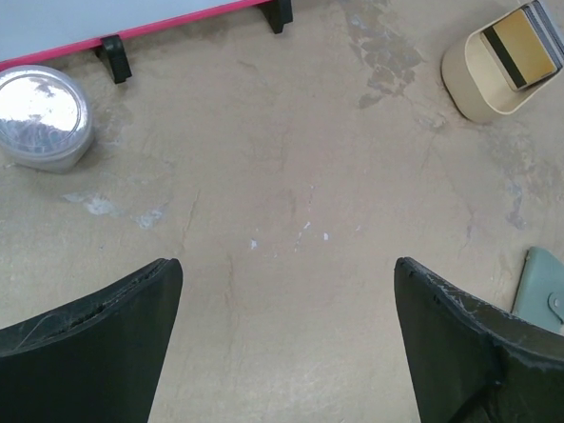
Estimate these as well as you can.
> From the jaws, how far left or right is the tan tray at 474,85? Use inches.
I'd say 7.5 inches right.
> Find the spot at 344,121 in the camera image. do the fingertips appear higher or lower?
In the camera image, the fingertips appear lower than the spot at 344,121.
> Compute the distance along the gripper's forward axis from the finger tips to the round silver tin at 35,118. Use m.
The round silver tin at 35,118 is 0.120 metres ahead.
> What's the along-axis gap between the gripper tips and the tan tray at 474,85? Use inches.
Looks like 12.3 inches.
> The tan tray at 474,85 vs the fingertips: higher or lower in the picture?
In the picture, the tan tray at 474,85 appears higher than the fingertips.
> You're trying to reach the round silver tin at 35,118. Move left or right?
The answer is left.
